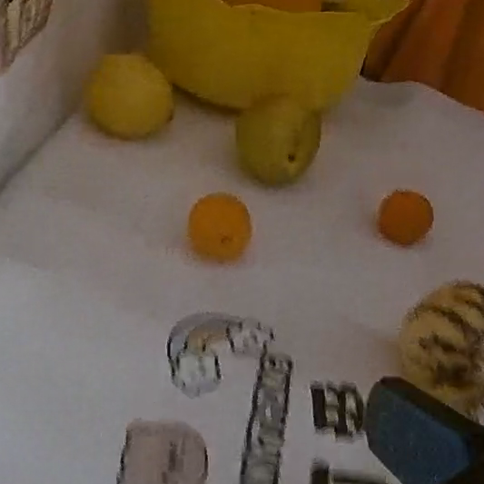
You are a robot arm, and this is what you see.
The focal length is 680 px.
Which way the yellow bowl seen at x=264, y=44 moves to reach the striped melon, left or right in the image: right.
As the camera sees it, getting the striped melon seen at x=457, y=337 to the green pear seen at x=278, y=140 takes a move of 5cm left, 10cm up and 15cm forward.
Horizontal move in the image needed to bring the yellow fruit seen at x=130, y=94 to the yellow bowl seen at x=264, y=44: right.
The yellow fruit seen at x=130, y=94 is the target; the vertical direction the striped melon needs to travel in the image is up.
